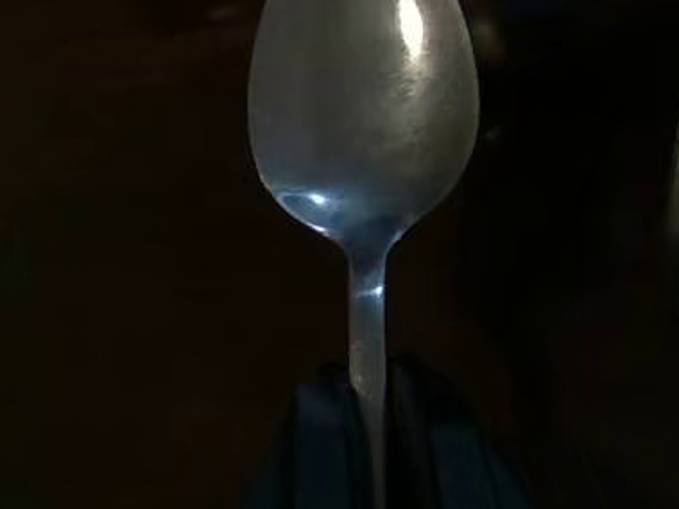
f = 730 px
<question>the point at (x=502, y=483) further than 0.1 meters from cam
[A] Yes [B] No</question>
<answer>B</answer>
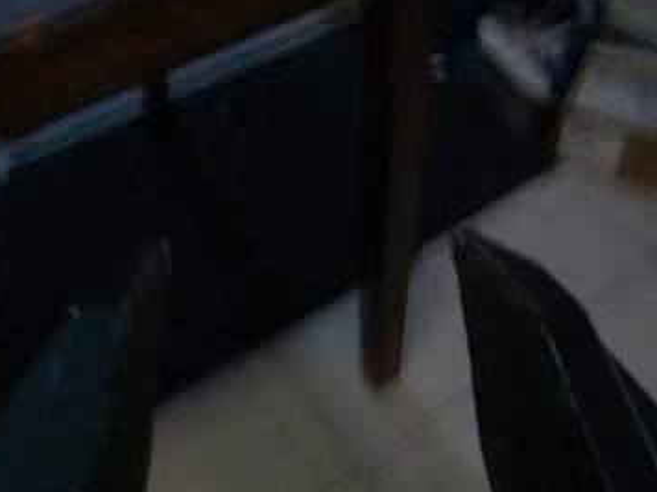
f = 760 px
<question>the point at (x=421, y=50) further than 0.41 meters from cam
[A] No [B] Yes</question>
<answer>B</answer>
